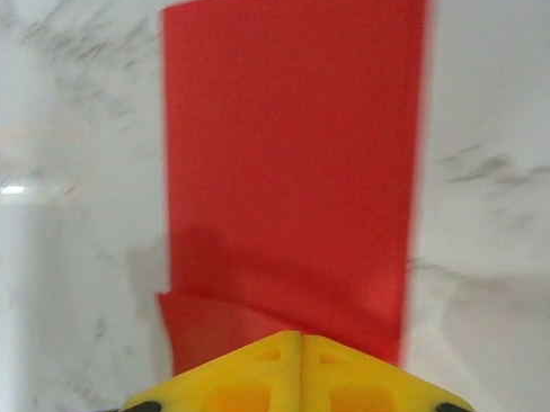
Question: Any idea how far the surface at x=515, y=117 is from the surface at x=59, y=399? I need it in centimetres. Tell me briefly.
Answer: Approximately 28.4cm.

Question: Any idea how far the surface at x=358, y=258 is from the surface at x=298, y=240? I need it in centimetres. Tell me briefly.
Answer: Approximately 2.1cm.

Question: Any idea how far the surface at x=184, y=16 is from the surface at x=106, y=239? I need it in centimetres. Tell me briefly.
Answer: Approximately 11.0cm.

Question: Estimate the camera's range to the surface at x=298, y=240. I need it in centimetres. Answer in a sentence.
Answer: I'd estimate 13.3cm.

Question: How far back from the lens is the surface at x=184, y=16? I need it in centimetres. Tell me briefly.
Answer: Depth: 15.8cm.

Question: I'd like the distance from the camera to the surface at x=515, y=117. I need it in centimetres. Tell me briefly.
Answer: Maybe 9.0cm.

Question: Which object, the surface at x=249, y=157 or the surface at x=59, y=399, has more distance to the camera? Tell me briefly.
Answer: The surface at x=59, y=399.

